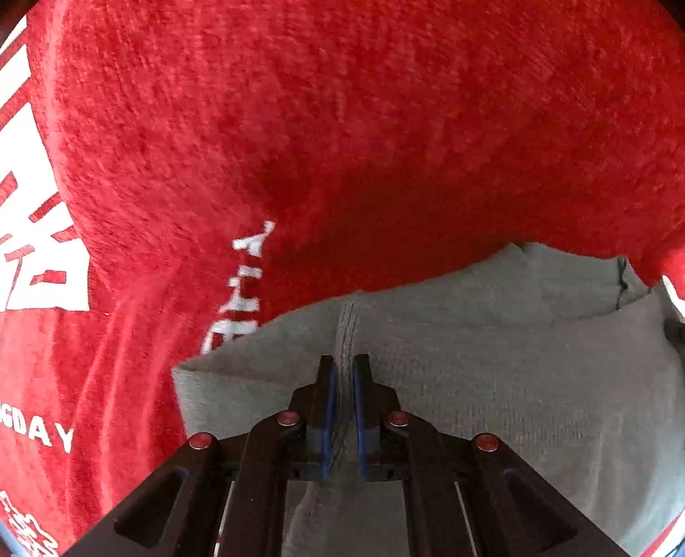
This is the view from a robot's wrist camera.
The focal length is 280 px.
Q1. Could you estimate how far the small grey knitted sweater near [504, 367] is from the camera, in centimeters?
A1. 11.6 centimeters

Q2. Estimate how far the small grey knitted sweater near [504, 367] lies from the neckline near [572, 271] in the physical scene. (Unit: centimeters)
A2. 10.1 centimeters

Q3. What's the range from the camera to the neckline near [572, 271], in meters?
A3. 0.150 meters

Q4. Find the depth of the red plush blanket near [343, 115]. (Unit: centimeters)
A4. 8.4 centimeters

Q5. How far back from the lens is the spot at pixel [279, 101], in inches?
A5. 3.1 inches

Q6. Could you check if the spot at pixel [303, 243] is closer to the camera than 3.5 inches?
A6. No

